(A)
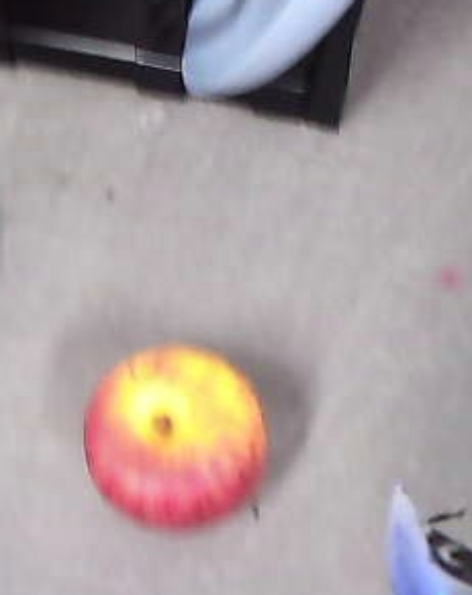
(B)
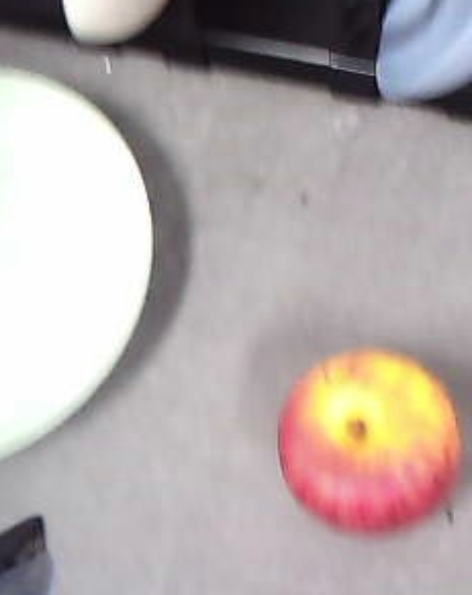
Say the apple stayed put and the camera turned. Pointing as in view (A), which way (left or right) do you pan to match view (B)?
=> left
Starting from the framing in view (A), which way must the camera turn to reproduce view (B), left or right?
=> left
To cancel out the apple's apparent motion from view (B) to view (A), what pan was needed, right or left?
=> left
